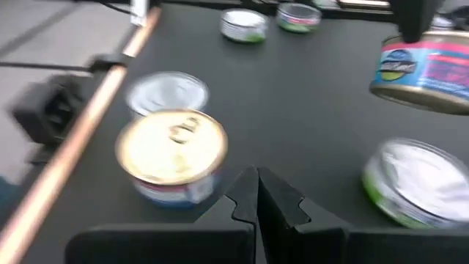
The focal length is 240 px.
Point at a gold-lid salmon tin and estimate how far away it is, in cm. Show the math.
Position in the image: (171, 145)
Opposite edges: (153, 201), (184, 109)
Size in pixels = sqrt((184 - 153)^2 + (201 - 109)^2) = 97 px
True size ≈ 8.8 cm
Depth = focal length * true size / size in pixels = 240 * 8.8 / 97 = 21.8 cm
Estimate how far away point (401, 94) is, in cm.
18.4
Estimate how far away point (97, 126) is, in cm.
27.1
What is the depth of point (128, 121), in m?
0.280
